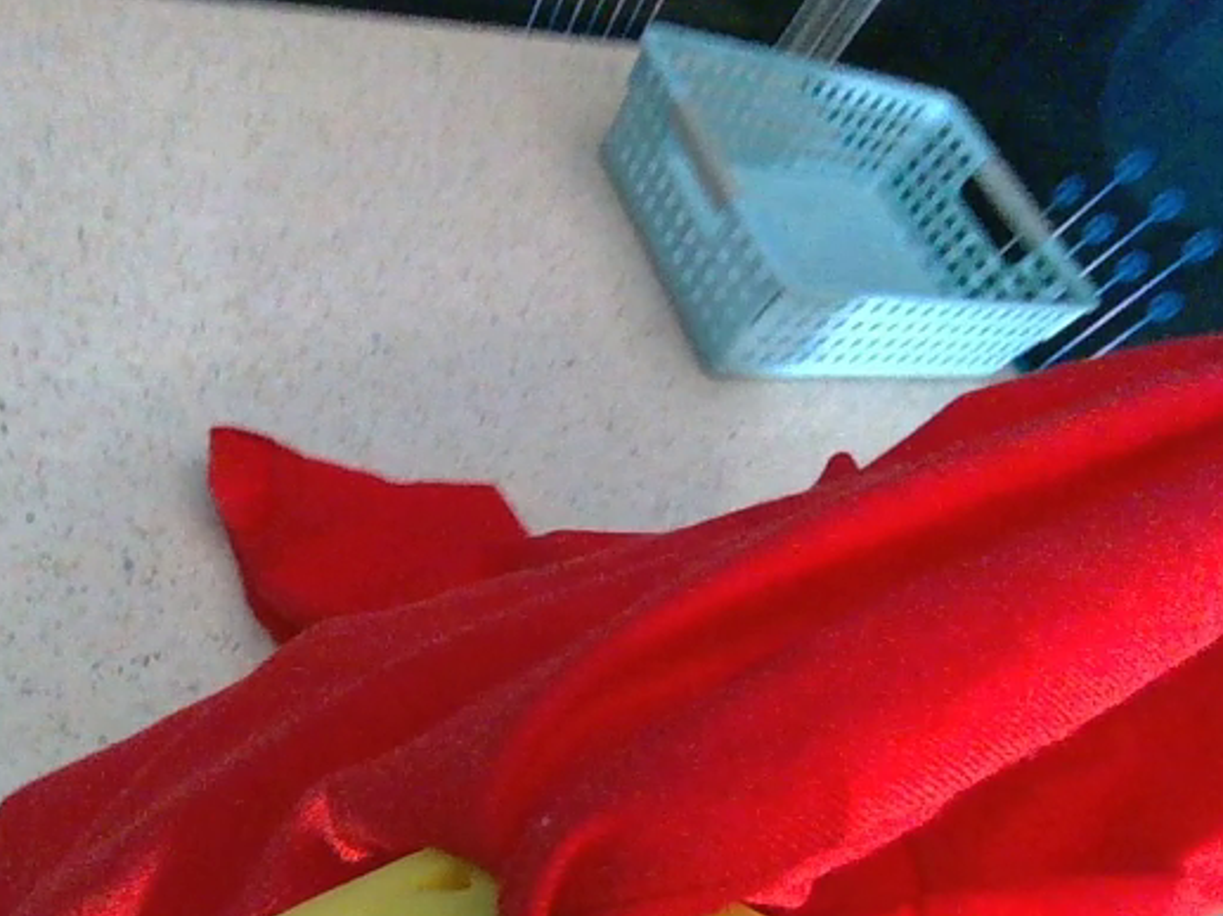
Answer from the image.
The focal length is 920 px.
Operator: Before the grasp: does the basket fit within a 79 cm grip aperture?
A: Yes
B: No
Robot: A: Yes
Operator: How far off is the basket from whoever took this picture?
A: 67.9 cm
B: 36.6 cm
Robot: A: 67.9 cm
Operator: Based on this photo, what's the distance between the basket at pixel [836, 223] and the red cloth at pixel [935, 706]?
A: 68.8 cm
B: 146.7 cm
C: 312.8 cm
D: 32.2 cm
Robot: A: 68.8 cm
